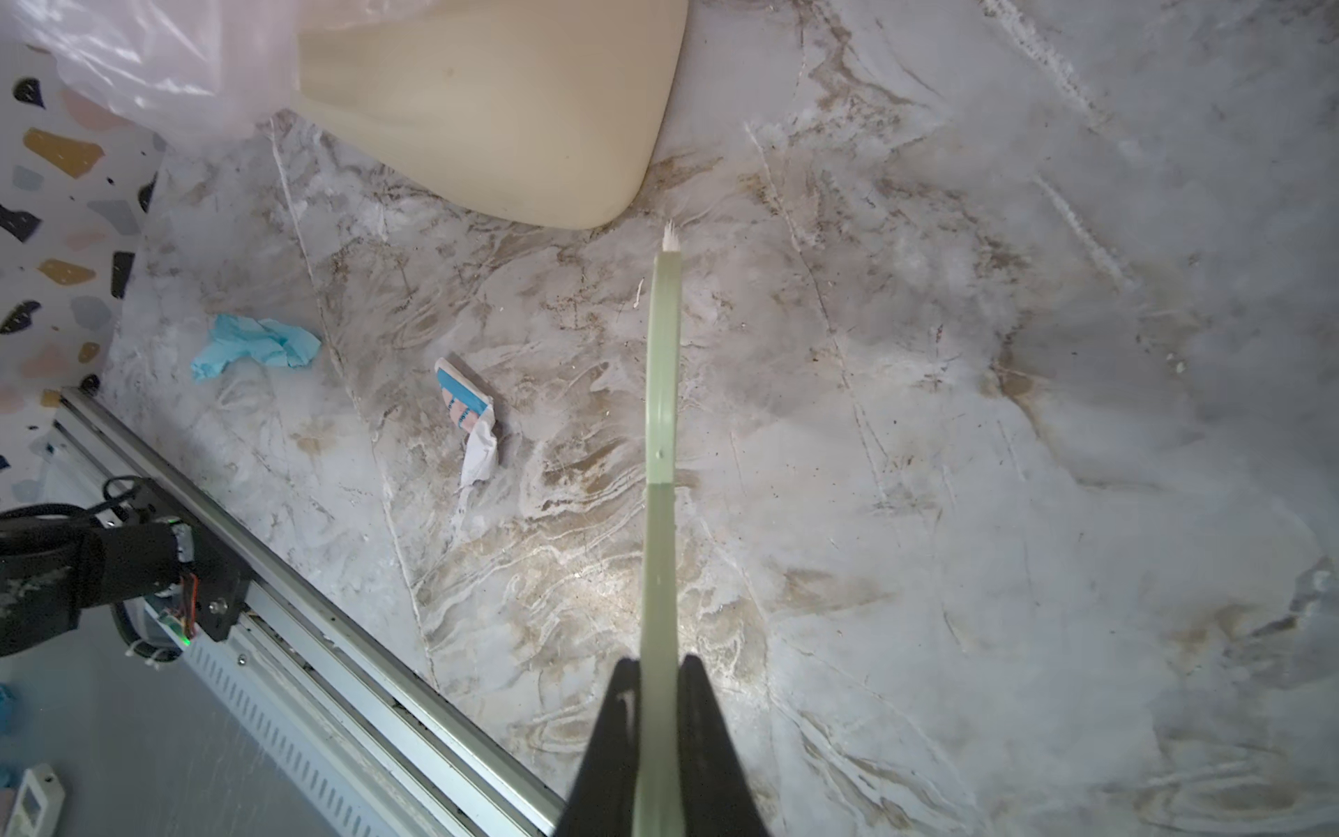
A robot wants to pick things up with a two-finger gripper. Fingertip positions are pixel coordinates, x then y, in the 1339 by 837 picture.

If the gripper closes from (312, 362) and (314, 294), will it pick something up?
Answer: No

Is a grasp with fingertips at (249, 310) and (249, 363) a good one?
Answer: Yes

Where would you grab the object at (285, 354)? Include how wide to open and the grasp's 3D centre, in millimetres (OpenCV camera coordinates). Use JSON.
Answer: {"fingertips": [[255, 370], [257, 306]], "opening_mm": 58, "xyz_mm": [-376, -68, 439]}

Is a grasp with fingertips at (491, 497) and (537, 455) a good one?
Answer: No

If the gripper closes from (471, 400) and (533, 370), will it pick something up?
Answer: No

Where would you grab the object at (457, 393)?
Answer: [[450, 425], [510, 400]]

